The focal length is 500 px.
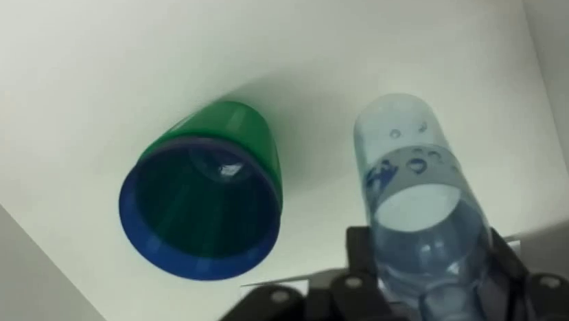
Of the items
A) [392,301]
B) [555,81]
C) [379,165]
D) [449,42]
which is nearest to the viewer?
[392,301]

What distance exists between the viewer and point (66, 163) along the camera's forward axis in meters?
0.362

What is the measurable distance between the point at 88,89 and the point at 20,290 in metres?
0.155

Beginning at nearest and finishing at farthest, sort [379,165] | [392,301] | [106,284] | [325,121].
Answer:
[392,301] < [379,165] < [325,121] < [106,284]

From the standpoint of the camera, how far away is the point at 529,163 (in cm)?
32.3

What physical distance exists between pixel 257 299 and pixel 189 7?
0.228m

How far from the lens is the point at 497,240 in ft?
0.484

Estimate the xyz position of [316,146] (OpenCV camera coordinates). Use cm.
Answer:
(2.2, -0.9, 33.3)

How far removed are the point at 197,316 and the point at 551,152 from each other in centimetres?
29.5

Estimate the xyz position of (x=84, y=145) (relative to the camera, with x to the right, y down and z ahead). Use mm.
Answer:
(-134, -10, 354)

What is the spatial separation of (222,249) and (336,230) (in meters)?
0.107

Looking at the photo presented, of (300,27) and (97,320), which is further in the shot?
(97,320)

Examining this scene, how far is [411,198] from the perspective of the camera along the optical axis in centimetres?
15.1

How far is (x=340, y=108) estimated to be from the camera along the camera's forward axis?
32.1cm

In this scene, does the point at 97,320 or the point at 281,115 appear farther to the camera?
the point at 97,320

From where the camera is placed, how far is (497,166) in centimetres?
32.6

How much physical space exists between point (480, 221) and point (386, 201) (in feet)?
0.095

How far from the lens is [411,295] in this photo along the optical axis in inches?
5.48

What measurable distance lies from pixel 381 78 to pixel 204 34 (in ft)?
0.359

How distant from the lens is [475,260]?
0.457 feet

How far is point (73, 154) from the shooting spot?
1.174 feet

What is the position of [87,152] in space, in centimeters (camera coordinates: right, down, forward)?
(-13.3, -0.5, 35.6)

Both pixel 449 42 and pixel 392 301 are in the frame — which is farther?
pixel 449 42
